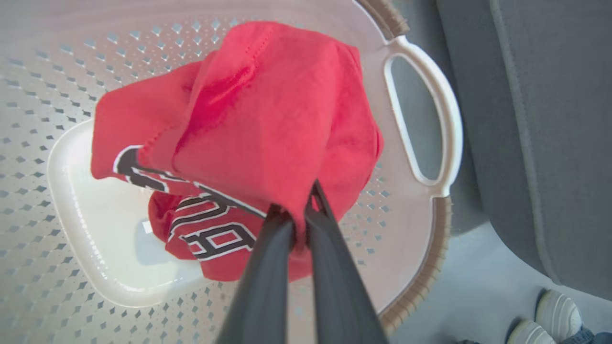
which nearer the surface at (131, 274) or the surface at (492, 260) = the surface at (131, 274)
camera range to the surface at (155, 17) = 13.5 centimetres
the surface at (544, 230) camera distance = 26.0 centimetres
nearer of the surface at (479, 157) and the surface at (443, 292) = the surface at (479, 157)
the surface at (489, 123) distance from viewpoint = 29.7 centimetres
